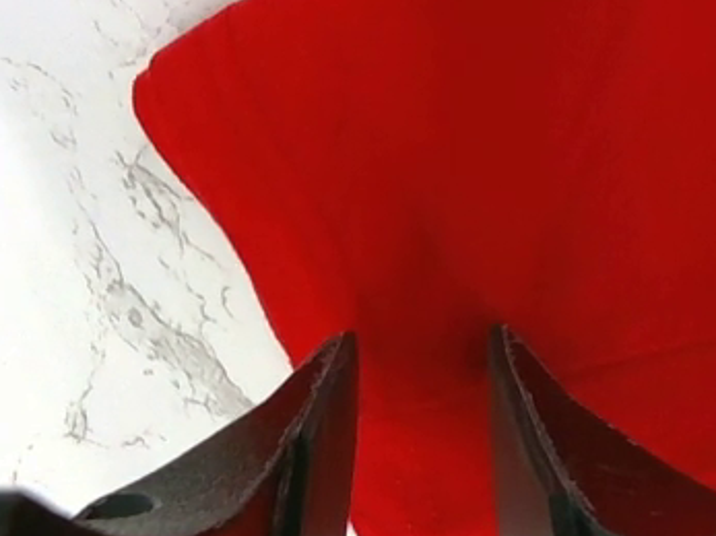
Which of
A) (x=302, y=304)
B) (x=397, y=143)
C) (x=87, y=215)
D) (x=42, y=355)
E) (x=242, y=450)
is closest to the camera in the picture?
(x=242, y=450)

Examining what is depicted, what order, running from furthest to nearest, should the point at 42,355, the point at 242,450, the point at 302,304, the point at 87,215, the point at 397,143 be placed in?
the point at 42,355
the point at 87,215
the point at 302,304
the point at 397,143
the point at 242,450

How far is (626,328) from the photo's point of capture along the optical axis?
145 mm

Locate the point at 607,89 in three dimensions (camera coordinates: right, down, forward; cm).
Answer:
(4.1, -2.9, 12.9)

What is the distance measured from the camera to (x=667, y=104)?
0.13 m

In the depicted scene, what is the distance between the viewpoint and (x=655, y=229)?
0.14m

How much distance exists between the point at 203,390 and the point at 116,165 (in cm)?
5.5

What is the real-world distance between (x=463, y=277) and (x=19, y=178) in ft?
0.36

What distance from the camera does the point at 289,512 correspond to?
8.2 centimetres

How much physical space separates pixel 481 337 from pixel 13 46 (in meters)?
0.12

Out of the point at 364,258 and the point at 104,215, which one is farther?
the point at 104,215

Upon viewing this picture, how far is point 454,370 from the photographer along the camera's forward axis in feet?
0.52

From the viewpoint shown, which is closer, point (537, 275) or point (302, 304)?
point (537, 275)

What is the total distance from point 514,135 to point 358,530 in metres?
0.10

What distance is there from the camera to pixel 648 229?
5.38 inches

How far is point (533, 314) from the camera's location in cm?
15.0

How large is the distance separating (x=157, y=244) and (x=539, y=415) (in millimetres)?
108

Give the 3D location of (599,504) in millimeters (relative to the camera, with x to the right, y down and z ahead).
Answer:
(22, 22, 73)

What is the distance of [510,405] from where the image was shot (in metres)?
0.12

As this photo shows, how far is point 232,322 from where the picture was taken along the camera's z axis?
181 mm

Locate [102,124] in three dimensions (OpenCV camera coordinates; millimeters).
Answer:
(-55, -31, 178)

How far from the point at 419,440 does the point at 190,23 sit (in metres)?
0.10
